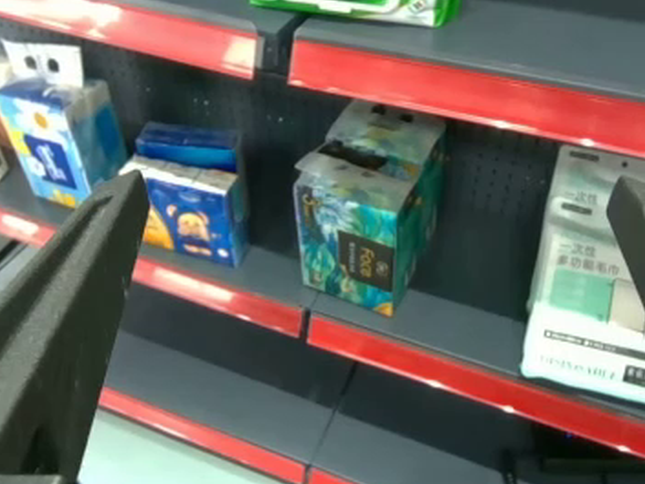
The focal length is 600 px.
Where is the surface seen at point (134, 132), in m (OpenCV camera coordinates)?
(-0.319, -0.187, 1.032)

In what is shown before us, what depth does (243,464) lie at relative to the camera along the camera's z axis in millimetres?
1054

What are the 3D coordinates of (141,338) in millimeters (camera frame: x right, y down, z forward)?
(-338, 181, 1150)

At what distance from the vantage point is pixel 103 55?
96.9 cm

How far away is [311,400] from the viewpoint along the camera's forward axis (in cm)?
106.5

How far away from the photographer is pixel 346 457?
99.7 centimetres

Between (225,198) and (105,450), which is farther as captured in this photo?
(105,450)

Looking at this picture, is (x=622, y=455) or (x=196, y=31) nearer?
(x=196, y=31)

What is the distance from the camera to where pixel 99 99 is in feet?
2.739

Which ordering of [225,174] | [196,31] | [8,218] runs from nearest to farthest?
[196,31] < [225,174] < [8,218]

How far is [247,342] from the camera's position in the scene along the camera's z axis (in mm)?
1148

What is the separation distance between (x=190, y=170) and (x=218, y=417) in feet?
1.538

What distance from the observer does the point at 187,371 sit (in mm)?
1098

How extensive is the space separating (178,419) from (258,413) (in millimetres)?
135

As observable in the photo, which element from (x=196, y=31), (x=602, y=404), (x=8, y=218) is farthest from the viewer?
(x=8, y=218)

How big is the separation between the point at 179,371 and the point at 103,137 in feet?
1.485

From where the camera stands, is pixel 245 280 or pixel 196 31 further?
pixel 245 280

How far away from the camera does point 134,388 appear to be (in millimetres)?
1069

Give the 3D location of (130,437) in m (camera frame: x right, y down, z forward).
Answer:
(-0.344, 0.352, 1.108)

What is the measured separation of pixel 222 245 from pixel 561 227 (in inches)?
17.06

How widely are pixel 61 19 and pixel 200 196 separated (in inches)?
9.94

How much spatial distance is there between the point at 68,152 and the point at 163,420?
487 millimetres

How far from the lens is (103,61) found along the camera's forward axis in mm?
975
